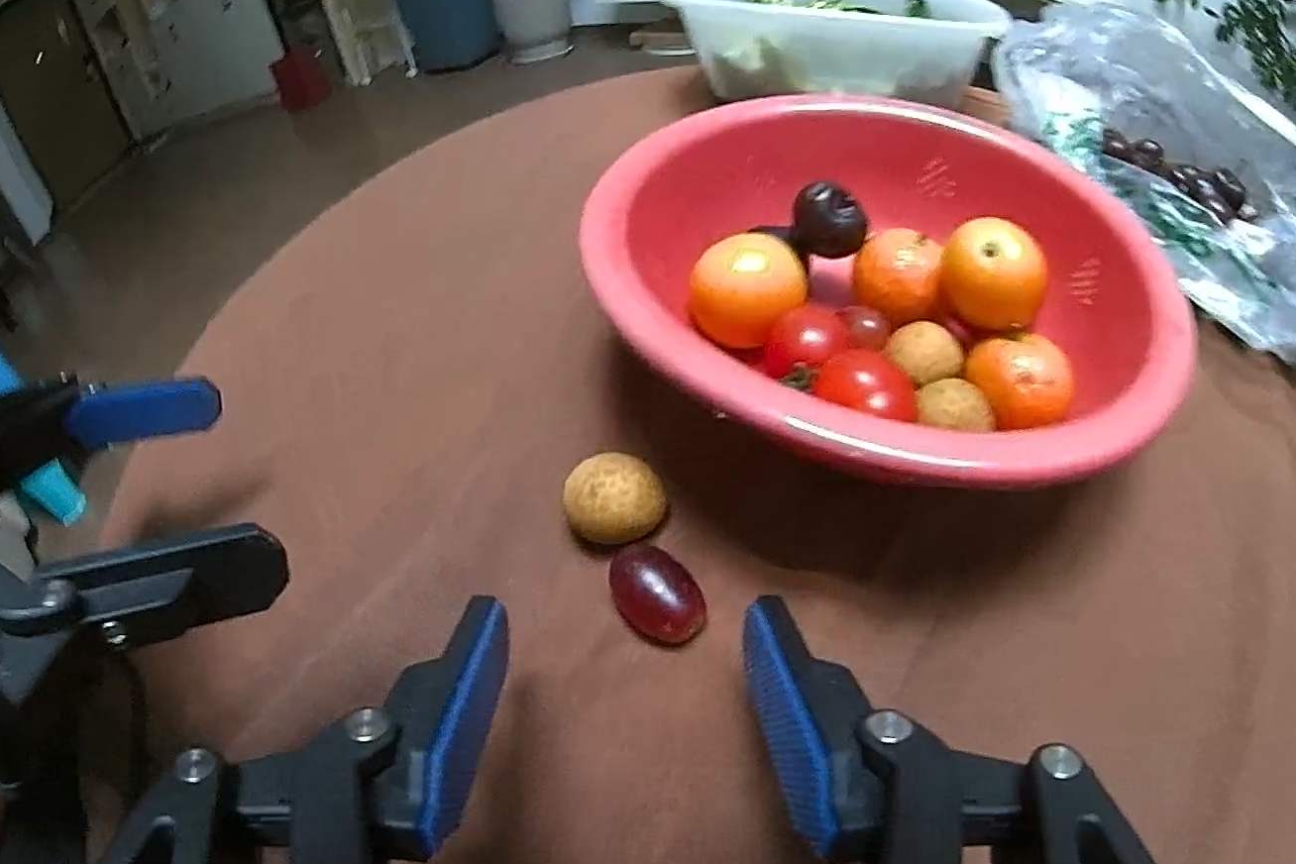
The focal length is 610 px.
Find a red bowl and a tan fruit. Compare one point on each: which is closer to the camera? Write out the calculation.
Red bowl: pixel (720, 173), depth: about 21.4 cm
Tan fruit: pixel (616, 500), depth: about 15.4 cm
Depths: 15.4 < 21.4
Closer: tan fruit
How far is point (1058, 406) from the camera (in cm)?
14.1
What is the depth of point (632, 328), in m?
0.14
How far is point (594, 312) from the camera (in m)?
0.23
